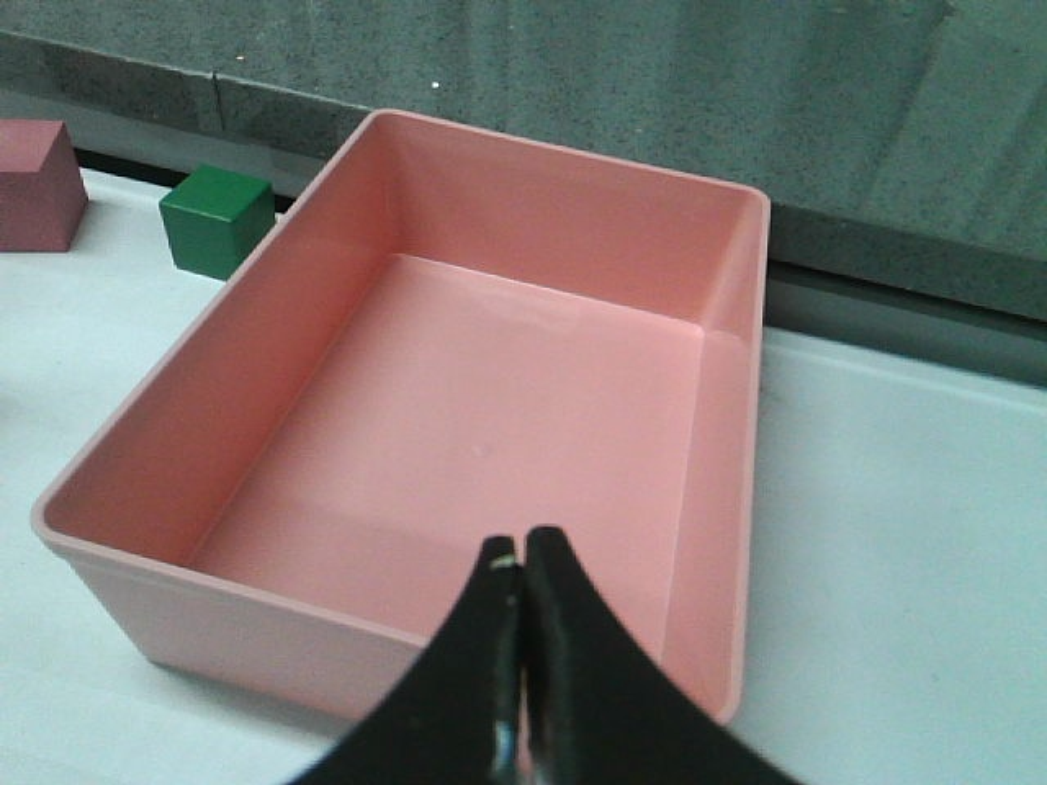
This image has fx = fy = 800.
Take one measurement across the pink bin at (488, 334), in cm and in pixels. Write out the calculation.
Actual span ≈ 24.9 cm
Edge pixels: (128, 399), (754, 437)
Apparent span = √((754 - 128)² + (437 - 399)²) = 627 px
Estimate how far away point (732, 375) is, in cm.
40.1
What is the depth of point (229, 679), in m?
0.33
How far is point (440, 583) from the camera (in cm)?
37.8
